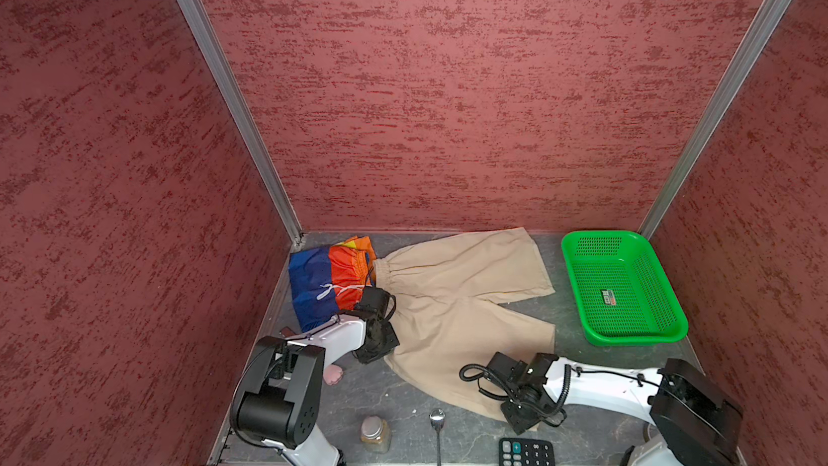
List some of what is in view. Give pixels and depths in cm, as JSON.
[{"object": "metal spoon", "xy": [438, 416], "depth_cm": 84.7}, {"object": "small amber glass jar", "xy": [375, 432], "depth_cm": 72.3}]
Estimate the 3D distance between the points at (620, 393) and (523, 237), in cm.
77.1
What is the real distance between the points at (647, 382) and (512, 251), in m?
0.729
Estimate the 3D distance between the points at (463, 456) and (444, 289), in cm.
45.3
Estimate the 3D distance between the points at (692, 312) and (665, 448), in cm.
64.9
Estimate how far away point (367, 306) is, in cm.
78.0
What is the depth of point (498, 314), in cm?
102.7
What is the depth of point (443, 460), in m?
0.797
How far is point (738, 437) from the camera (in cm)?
45.5
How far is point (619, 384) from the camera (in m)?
0.515
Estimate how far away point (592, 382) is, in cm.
54.4
